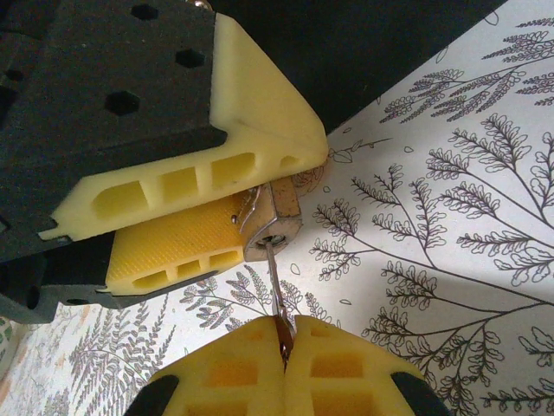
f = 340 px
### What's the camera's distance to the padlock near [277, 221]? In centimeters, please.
11.1 centimeters

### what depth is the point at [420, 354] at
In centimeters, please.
9.3 centimeters

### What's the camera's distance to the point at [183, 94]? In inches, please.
2.8 inches

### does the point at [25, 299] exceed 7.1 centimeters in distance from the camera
yes

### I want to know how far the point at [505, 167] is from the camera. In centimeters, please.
9.8 centimeters

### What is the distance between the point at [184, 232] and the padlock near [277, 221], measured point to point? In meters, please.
0.036 meters

